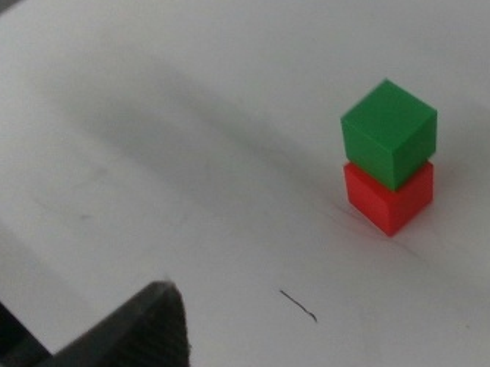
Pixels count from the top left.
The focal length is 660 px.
For the next grasp on the green cube at pixel (x=390, y=131), shift left or shift right?
right

How far must the end effector move forward until its tips are level with the green cube at pixel (x=390, y=131)? Answer in cm. Just the number.
33.3

